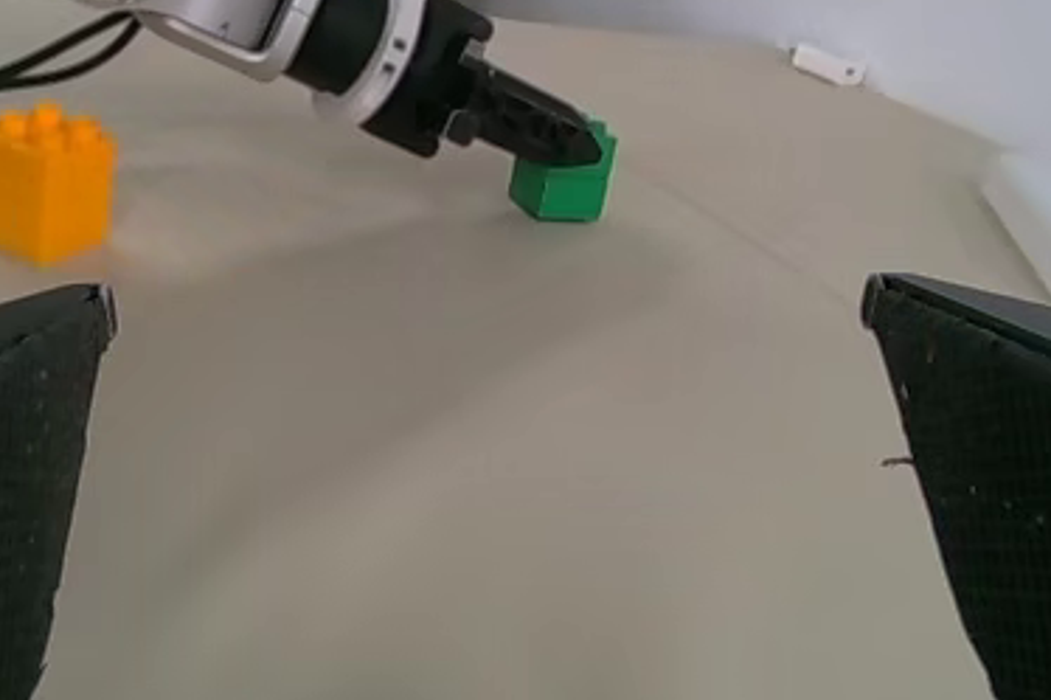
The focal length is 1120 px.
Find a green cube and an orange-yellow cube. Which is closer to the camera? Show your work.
Green cube: at (552, 192), depth ≈ 46.8 cm
Orange-yellow cube: at (46, 164), depth ≈ 33.7 cm
Depths: 33.7 < 46.8
Closer: orange-yellow cube
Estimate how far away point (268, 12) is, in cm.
38.4
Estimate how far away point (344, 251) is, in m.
0.402
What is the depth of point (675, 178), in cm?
56.7
